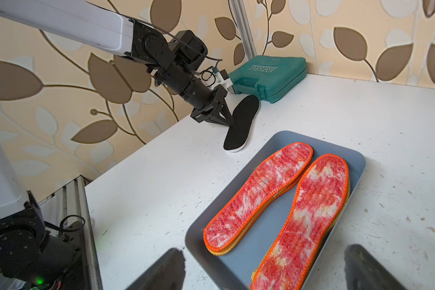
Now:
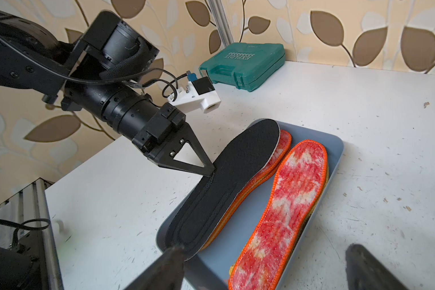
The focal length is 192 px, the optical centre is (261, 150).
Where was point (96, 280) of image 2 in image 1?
[129, 273]
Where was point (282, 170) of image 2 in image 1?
[304, 182]
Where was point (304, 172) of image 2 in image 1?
[325, 186]
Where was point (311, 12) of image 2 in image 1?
[335, 28]
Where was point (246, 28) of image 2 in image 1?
[270, 41]
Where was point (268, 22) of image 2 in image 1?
[291, 36]
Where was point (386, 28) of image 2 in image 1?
[411, 45]
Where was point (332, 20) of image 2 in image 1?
[356, 36]
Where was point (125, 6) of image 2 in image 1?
[161, 24]
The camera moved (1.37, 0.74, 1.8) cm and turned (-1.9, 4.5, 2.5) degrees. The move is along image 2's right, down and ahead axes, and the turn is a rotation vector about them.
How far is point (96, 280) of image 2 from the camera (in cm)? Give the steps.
In image 1: (129, 273)
Lens distortion: small, but non-square pixels can throw off triangulation
Depth ≈ 30.0 cm
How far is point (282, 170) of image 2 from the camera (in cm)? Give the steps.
In image 1: (304, 182)
Lens distortion: small
Without the rotation = (304, 182) rotated by (1.9, -4.5, -2.5) degrees = (289, 174)
Parallax in x = 289 - 282 = 7 px, too small to triangulate
Depth ≈ 30.5 cm
